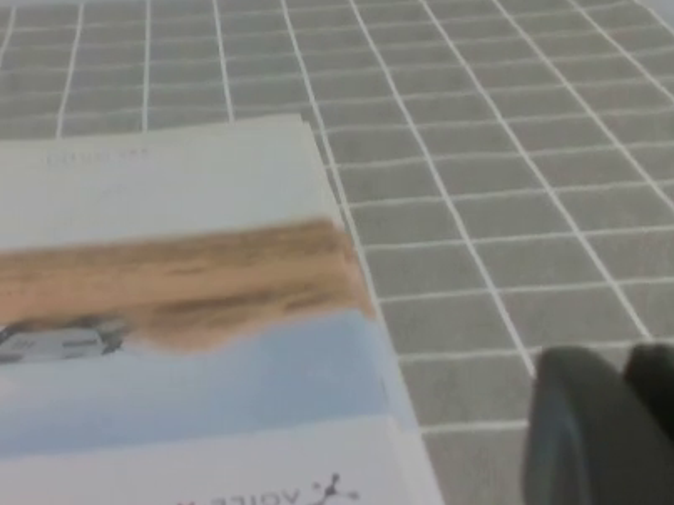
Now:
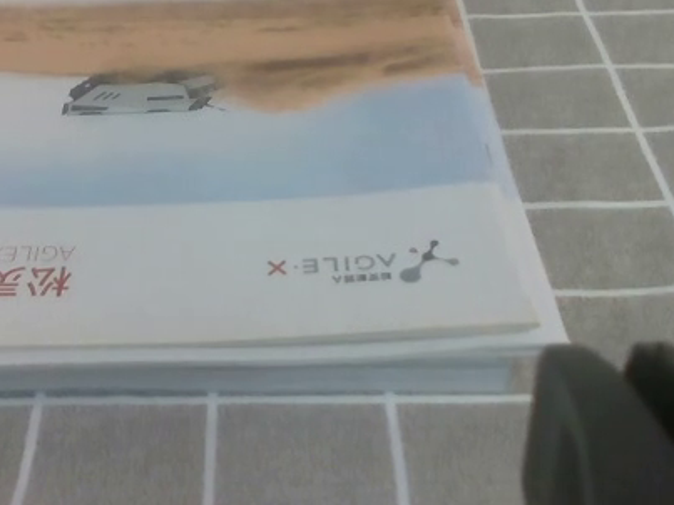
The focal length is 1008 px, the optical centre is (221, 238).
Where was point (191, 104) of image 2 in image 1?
[104, 348]
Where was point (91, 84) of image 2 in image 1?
[7, 333]
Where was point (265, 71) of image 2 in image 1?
[173, 311]
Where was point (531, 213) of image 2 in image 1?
[427, 436]
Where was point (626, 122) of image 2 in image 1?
[511, 344]
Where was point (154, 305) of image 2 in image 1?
out of view
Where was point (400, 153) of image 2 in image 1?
[301, 387]
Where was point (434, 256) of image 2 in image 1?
[335, 491]
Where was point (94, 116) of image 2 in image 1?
[11, 364]
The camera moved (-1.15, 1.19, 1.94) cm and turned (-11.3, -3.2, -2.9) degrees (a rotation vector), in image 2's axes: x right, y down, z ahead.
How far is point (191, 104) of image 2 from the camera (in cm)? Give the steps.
Match in image 1: (104, 348)
Lens distortion: small
Corrected for the turn = (104, 348) rotated by (11.3, 3.2, 2.9) degrees = (161, 144)
Disparity in y = 144 − 104 = 40 px
Pixels from centre = 144 − 238 = -94 px
Depth = (focal length × move down − pixels from centre × move ahead) / disparity = (1008 × 1.19 − (-94) × 1.94) / 40 = (1199.52 − (-182.36)) / 40 = 1381.88 / 40 = 34.5 cm
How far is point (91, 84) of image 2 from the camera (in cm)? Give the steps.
Match in image 1: (7, 333)
Lens distortion: small
Corrected for the turn = (7, 333) rotated by (11.3, 3.2, 2.9) degrees = (66, 124)
Disparity in y = 124 − 84 = 40 px
Pixels from centre = 124 − 238 = -114 px
Depth = (focal length × move down − pixels from centre × move ahead) / disparity = (1008 × 1.19 − (-114) × 1.94) / 40 = (1199.52 − (-221.16)) / 40 = 1420.68 / 40 = 35.5 cm
